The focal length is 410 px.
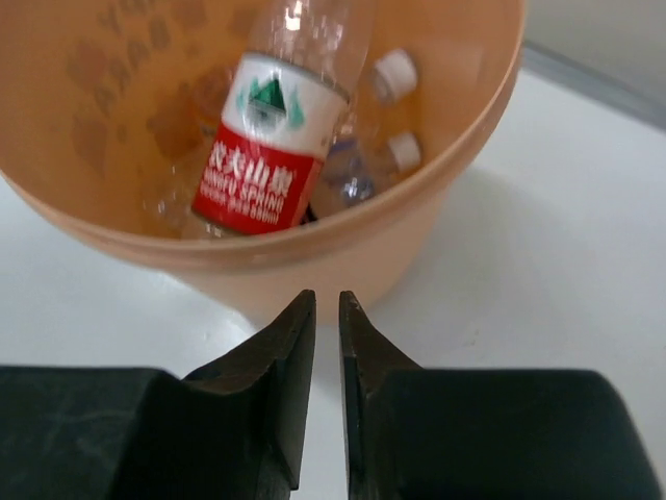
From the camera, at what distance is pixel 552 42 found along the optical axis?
1.456 ft

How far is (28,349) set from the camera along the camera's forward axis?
0.366 meters

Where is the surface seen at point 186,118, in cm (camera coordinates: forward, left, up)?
(32.3, 12.4, 10.2)

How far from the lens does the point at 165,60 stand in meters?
0.286

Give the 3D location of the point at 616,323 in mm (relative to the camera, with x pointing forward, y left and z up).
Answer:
(349, -237, -66)

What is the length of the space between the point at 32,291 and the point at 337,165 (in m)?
0.316

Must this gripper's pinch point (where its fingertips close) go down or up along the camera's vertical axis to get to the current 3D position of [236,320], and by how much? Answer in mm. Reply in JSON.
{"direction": "down", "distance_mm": 47}

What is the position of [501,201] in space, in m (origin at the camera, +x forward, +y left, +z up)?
(0.394, -0.153, 0.044)

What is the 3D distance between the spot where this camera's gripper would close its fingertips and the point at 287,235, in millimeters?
31

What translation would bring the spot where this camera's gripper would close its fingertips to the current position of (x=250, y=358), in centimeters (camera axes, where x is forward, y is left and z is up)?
(-6.5, 1.3, -0.4)

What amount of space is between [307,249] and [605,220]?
0.358 m

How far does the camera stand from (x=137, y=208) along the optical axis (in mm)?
272

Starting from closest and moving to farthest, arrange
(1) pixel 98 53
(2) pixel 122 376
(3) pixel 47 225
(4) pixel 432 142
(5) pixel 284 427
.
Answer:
(2) pixel 122 376
(5) pixel 284 427
(1) pixel 98 53
(4) pixel 432 142
(3) pixel 47 225

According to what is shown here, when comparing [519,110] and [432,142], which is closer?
[432,142]

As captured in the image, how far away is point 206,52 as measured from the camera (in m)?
0.304

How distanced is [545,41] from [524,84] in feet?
0.191

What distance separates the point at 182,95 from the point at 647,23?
422mm

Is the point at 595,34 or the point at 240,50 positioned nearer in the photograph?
the point at 240,50

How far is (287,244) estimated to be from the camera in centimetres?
13.4

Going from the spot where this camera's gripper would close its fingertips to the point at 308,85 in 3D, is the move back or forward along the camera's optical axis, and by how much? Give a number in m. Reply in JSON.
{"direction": "forward", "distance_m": 0.059}

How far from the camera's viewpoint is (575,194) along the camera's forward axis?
0.393 meters

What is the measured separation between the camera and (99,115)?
0.249 meters

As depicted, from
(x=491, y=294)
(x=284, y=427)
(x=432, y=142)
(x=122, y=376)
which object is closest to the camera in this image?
(x=122, y=376)

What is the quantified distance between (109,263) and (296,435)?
361 millimetres

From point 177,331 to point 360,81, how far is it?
0.874 feet

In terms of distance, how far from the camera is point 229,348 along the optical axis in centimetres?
35.8

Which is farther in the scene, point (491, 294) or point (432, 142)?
point (491, 294)
